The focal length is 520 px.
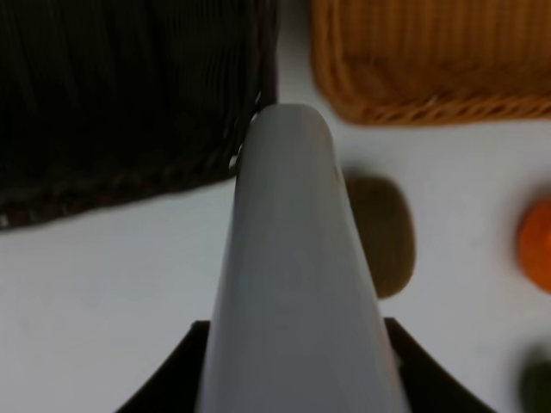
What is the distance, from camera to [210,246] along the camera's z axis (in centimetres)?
29.9

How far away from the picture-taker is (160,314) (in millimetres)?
297

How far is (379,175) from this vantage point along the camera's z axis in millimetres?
327

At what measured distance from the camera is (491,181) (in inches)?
14.11

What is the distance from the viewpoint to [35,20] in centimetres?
24.0

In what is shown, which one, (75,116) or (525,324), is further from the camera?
(525,324)

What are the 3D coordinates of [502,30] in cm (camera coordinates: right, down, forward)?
(13.1, -10.5, 31.1)

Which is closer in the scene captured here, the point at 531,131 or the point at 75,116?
the point at 75,116

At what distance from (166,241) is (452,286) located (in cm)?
20.2

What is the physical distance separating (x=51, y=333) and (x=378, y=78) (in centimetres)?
21.6

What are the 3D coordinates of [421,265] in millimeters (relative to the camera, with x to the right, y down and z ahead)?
(96, 38, 353)

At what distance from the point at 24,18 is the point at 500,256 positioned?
0.328m

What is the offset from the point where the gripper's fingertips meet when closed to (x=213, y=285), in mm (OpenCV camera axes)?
(-42, 15, 181)

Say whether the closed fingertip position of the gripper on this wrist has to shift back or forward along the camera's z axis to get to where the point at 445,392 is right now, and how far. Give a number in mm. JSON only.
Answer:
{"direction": "back", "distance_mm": 38}

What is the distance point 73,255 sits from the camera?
10.79 inches

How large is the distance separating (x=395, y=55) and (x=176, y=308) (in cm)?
18.8

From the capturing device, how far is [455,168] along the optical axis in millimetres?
346

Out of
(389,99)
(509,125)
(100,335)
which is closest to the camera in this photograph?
(389,99)

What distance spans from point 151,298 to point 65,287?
45 mm

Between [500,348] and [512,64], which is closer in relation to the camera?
[512,64]

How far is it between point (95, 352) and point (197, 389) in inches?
8.78

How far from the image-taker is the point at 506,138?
35.5 cm

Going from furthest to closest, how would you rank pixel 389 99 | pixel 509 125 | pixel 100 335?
pixel 509 125 → pixel 100 335 → pixel 389 99

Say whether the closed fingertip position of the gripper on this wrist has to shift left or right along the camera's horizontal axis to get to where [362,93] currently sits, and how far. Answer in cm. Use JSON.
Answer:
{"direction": "right", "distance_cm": 3.5}

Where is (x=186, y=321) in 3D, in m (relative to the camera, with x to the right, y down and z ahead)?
(-0.054, 0.065, 0.303)

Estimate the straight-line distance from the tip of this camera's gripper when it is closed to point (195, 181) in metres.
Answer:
0.098

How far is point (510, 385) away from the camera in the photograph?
0.403 m
